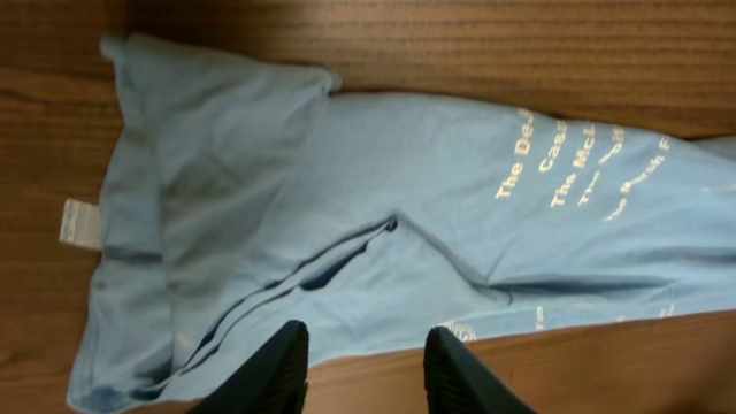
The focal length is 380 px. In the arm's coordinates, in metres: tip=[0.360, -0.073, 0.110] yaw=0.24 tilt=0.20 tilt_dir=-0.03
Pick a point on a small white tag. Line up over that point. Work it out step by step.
Small white tag: pixel (81, 234)
Going straight down, the gripper lands at: (325, 167)
Error right in the picture: about -0.126 m
Error up in the picture: about -0.030 m
Picture right, in the arm's axes = (cos(yaw), sin(yaw)) = (cos(0.24), sin(0.24)) = (0.971, 0.238)
Picture up, in the arm's axes = (-sin(yaw), cos(yaw)) = (-0.238, 0.971)
Move = error right * picture right + error up * picture up = -0.126 * (0.971, 0.238) + (-0.030) * (-0.238, 0.971) = (-0.115, -0.059) m
Target = tip + move = (0.360, -0.073) + (-0.115, -0.059) = (0.245, -0.132) m
Length of the move = sqrt((-0.115)^2 + (-0.059)^2) = 0.129 m
Lined up before the move (within 0.02 m)? 0.129 >= 0.02, so no
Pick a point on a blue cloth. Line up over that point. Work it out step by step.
Blue cloth: pixel (380, 216)
Going straight down, the gripper lands at: (325, 167)
Error right in the picture: about 0.027 m
Error up in the picture: about -0.028 m
Picture right, in the arm's axes = (cos(yaw), sin(yaw)) = (cos(0.24), sin(0.24)) = (0.971, 0.238)
Picture up, in the arm's axes = (-sin(yaw), cos(yaw)) = (-0.238, 0.971)
Move = error right * picture right + error up * picture up = 0.027 * (0.971, 0.238) + (-0.028) * (-0.238, 0.971) = (0.033, -0.021) m
Target = tip + move = (0.360, -0.073) + (0.033, -0.021) = (0.393, -0.094) m
Length of the move = sqrt(0.033^2 + (-0.021)^2) = 0.039 m
Lined up before the move (within 0.02 m)? 0.039 >= 0.02, so no
